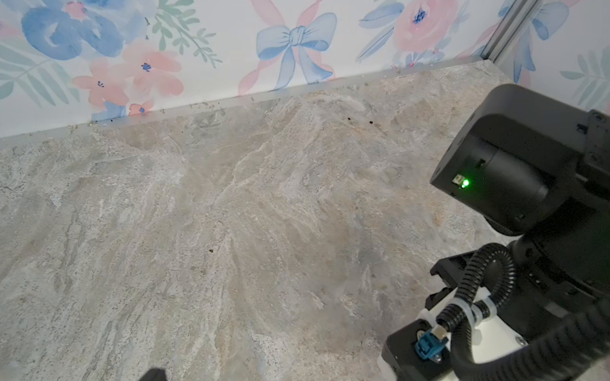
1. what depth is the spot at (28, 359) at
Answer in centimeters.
~27.7 centimeters
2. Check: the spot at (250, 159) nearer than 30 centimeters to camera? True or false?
false
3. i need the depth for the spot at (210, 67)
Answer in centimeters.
~48.7 centimeters
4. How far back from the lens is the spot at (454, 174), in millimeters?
~201 millimeters
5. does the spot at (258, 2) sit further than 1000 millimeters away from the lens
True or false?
false
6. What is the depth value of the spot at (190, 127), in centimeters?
~47.0 centimeters
